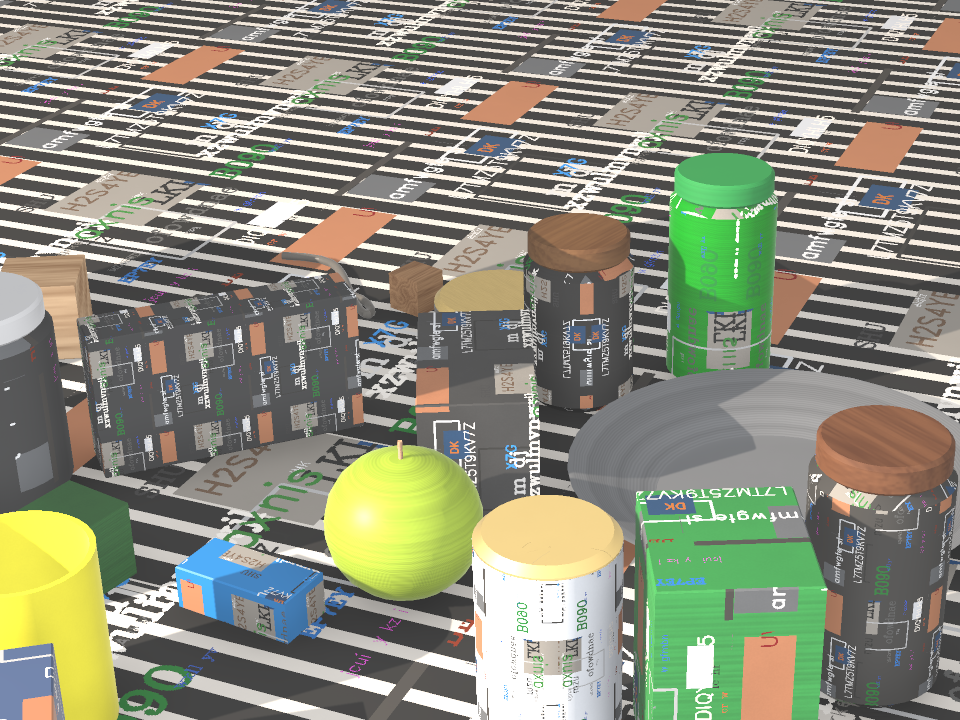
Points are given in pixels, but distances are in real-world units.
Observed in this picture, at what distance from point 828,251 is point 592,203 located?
20.0cm

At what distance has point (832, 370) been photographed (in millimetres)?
1189

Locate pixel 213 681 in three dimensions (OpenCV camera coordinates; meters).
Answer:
(-0.132, 0.159, 0.907)

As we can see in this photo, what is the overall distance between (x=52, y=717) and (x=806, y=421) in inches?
20.74

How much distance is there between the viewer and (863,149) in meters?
1.553

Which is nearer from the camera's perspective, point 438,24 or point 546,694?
point 546,694

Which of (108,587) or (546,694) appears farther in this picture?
(108,587)

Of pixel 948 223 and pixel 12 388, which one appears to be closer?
pixel 12 388

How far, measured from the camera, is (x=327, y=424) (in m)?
1.128

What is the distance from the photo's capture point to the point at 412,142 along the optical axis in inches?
62.86

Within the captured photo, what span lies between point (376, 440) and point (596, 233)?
0.185 metres

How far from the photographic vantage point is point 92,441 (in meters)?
1.129

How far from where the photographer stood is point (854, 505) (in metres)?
0.823

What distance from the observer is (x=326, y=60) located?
1815mm

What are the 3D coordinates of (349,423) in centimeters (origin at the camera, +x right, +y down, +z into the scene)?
(-8.1, 3.9, 113.3)

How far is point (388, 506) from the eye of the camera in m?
0.923

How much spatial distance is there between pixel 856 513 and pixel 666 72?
991 mm
